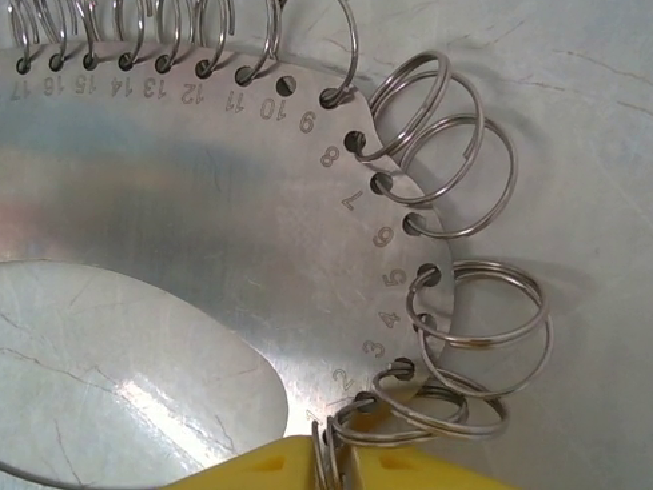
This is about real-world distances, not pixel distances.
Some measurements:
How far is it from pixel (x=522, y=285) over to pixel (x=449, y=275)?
1.3 cm
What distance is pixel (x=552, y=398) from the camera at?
9.1 cm
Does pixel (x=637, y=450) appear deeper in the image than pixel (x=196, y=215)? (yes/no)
no
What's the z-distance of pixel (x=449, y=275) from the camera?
9.5 cm
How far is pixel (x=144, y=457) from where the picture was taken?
11.2 cm
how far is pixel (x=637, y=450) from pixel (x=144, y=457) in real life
9.6 cm
